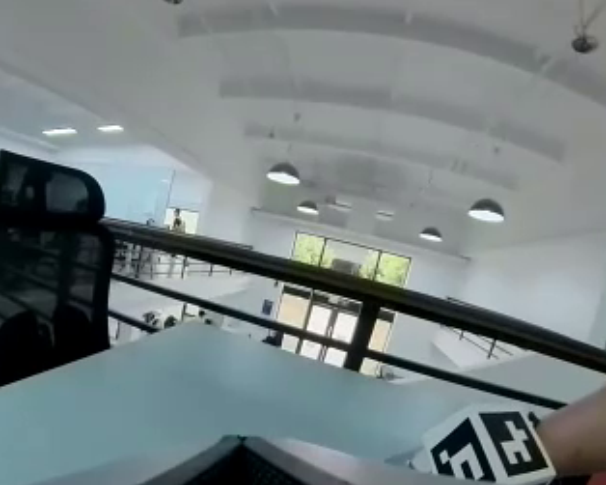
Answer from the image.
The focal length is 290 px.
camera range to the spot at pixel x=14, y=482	137 mm.
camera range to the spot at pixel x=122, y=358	496 mm.
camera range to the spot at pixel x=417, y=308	913 mm.
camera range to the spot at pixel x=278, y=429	436 mm.
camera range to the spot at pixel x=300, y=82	4363 mm.
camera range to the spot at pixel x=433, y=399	788 mm.
